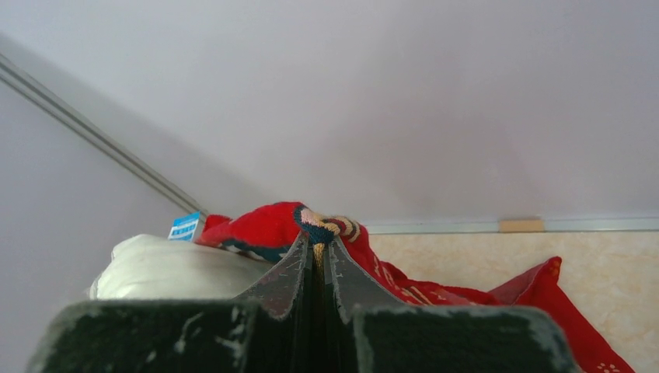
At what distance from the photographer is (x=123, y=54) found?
21.83 inches

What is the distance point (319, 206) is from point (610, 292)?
1.851 ft

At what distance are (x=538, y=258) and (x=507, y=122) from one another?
0.910 feet

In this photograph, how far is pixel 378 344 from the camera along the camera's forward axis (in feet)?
0.102

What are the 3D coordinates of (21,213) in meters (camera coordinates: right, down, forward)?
(-0.604, 0.048, 0.649)

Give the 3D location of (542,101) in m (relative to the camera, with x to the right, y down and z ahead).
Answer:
(0.282, -0.116, 0.441)

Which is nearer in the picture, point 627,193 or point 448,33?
point 448,33

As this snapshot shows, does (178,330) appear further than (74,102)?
No

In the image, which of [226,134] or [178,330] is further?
[226,134]

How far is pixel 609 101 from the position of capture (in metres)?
0.418

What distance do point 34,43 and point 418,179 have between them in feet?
2.394

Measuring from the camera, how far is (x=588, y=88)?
41.1 cm

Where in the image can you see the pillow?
[171, 267]

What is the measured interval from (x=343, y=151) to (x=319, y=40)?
223mm

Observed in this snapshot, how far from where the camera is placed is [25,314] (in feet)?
2.112

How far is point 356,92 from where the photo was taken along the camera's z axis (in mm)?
505

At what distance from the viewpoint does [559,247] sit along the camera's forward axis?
595mm

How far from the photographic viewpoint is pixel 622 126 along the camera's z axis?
0.442m
